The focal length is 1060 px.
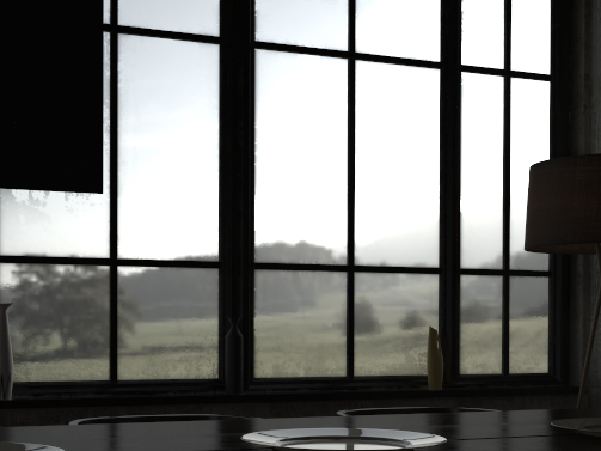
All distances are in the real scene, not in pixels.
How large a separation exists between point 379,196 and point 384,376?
0.89m

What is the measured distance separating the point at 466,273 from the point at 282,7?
63.4 inches

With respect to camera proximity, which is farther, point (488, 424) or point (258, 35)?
point (258, 35)

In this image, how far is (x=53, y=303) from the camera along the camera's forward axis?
180 inches

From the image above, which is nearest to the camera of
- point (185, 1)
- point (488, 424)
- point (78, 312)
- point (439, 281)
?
point (488, 424)

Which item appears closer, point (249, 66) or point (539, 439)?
point (539, 439)

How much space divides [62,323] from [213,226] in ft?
2.73

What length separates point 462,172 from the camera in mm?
5518

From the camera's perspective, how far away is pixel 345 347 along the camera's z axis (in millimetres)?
5152

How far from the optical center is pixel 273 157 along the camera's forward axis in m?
5.07

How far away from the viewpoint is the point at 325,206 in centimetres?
517

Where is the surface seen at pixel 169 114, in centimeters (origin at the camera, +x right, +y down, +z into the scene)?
(-60, -50, 488)

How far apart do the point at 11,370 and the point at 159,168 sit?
1.14 metres

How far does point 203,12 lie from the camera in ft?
16.4

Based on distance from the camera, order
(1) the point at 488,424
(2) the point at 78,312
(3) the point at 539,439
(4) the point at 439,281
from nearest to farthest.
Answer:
1. (3) the point at 539,439
2. (1) the point at 488,424
3. (2) the point at 78,312
4. (4) the point at 439,281

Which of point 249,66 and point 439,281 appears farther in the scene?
point 439,281

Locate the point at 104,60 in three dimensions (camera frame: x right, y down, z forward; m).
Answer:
(-0.87, -0.73, 4.77)

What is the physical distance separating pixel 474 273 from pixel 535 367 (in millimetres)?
627

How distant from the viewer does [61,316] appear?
15.0ft

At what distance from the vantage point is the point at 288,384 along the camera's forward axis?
499 centimetres

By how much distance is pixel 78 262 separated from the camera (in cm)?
463

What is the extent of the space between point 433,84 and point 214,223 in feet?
4.56

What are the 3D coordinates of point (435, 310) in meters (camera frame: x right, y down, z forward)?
(0.68, 0.43, 5.38)
